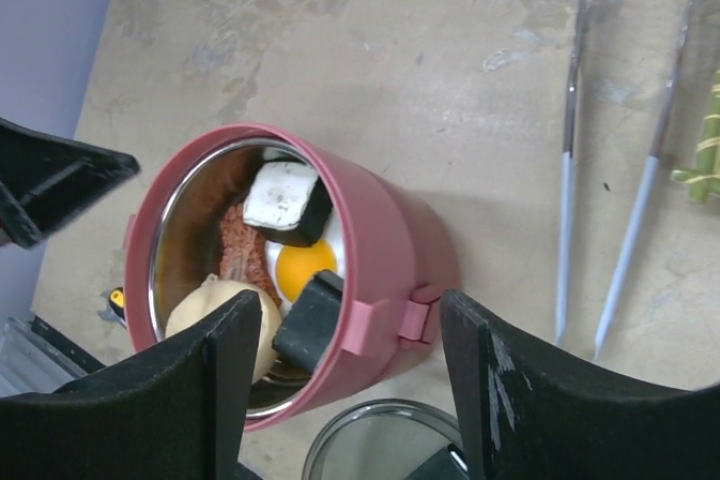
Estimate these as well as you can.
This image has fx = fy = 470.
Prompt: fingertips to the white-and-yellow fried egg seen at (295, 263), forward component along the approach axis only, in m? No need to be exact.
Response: ~0.08 metres

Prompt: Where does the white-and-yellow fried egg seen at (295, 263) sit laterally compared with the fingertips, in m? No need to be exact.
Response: left: 0.03 metres

